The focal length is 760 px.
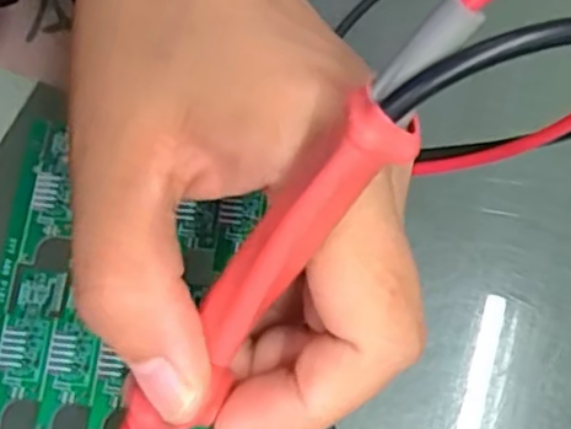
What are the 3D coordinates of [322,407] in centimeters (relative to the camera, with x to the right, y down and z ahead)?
(0.7, 3.7, 14.5)

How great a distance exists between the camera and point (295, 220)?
0.128 metres

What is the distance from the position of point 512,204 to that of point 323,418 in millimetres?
121

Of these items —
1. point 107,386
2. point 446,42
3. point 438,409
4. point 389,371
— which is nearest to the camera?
point 446,42

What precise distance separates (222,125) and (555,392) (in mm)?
139

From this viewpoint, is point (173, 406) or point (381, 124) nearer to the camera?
point (381, 124)

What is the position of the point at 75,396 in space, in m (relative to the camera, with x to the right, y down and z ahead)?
(-0.054, 0.047, 0.200)

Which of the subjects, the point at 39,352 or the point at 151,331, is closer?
the point at 151,331

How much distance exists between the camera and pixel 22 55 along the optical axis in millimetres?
264

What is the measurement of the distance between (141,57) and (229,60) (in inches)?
0.71

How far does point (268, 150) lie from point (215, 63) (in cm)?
2.2

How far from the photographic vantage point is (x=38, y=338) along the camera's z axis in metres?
0.204

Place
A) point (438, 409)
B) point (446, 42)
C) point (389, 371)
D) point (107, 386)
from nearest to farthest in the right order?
point (446, 42) < point (389, 371) < point (107, 386) < point (438, 409)

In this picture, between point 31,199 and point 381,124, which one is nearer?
point 381,124

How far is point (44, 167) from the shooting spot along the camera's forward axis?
220 millimetres

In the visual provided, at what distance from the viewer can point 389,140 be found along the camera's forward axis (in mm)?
114

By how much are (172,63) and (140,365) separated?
59 millimetres

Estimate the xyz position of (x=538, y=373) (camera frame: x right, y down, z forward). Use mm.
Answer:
(76, 47, 224)

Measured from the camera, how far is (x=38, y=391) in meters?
0.200

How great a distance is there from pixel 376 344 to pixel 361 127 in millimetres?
45

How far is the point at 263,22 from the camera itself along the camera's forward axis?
0.152 meters

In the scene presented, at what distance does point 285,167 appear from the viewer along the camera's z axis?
13.9 cm

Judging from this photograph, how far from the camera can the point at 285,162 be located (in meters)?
0.139
